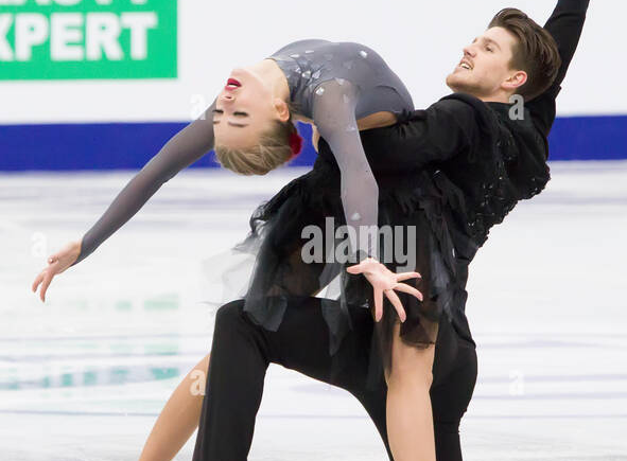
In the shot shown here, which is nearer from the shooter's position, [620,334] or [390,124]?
[390,124]

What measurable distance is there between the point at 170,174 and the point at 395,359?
0.59 m

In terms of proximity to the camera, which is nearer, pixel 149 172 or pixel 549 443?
pixel 149 172

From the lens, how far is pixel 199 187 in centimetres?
1302

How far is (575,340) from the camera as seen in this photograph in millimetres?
7972

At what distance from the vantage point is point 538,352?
7.72 meters

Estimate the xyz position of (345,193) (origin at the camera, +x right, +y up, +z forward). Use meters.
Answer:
(0.06, 0.07, 4.58)

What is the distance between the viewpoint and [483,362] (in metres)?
7.53

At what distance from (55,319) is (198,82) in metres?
5.05

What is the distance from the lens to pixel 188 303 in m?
8.78

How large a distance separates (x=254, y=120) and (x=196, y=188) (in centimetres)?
820

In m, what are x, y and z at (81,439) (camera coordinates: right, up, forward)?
(-0.59, -0.53, 6.38)

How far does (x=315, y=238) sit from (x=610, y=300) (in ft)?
13.7

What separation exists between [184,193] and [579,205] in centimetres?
205

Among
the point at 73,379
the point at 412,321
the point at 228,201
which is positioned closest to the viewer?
the point at 412,321

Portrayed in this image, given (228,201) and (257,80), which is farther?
(228,201)

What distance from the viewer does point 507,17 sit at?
5.05 metres

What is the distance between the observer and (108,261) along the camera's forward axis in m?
10.1

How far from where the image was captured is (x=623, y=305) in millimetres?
8743

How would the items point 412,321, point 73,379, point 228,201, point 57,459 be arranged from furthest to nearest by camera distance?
point 228,201 → point 73,379 → point 57,459 → point 412,321

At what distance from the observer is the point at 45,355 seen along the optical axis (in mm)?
7716

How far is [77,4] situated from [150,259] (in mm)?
3433

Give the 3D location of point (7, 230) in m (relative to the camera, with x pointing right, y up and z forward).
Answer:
(-1.33, 0.00, 10.89)
